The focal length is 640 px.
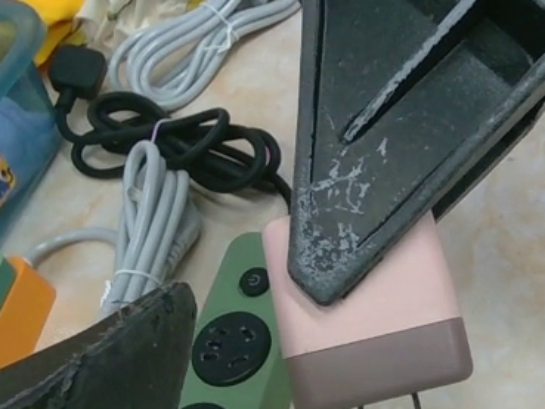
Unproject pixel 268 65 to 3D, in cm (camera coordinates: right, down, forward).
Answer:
(-0.2, -10.3, 48.0)

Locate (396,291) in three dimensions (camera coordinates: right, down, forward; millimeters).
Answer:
(27, 19, 137)

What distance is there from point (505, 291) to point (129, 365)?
226mm

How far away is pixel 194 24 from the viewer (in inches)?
18.93

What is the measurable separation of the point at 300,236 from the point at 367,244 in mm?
14

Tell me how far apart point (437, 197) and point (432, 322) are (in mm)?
27

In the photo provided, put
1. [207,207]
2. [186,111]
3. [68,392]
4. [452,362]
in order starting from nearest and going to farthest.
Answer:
1. [68,392]
2. [452,362]
3. [207,207]
4. [186,111]

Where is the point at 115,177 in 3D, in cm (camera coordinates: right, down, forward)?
(-10.1, -1.7, 44.3)

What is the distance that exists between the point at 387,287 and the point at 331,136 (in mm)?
36

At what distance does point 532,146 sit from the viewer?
34.8 cm

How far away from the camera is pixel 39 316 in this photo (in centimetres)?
37.1

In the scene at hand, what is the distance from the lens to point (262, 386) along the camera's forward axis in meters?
0.27

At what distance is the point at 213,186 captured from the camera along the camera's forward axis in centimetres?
37.5

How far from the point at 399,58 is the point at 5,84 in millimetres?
317

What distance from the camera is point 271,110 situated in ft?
1.45

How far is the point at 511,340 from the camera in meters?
0.28

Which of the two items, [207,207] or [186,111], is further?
[186,111]

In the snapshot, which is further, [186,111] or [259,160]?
[186,111]

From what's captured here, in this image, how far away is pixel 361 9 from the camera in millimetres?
148

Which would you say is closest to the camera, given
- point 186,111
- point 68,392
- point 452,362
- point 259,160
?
point 68,392

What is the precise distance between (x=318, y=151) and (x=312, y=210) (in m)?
0.01

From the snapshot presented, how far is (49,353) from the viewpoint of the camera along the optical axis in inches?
4.23

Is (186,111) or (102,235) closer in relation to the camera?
(102,235)
